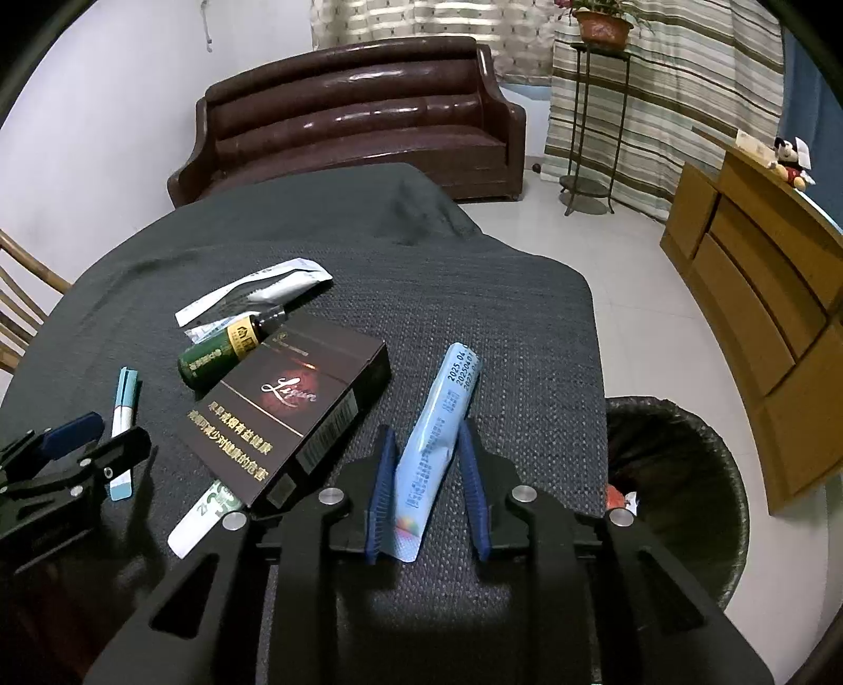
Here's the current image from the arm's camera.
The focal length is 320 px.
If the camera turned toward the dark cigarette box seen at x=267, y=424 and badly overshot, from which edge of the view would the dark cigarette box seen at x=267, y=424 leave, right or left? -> right
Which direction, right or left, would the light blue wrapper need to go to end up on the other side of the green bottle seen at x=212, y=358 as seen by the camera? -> left
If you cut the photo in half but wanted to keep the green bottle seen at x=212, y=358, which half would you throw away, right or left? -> right
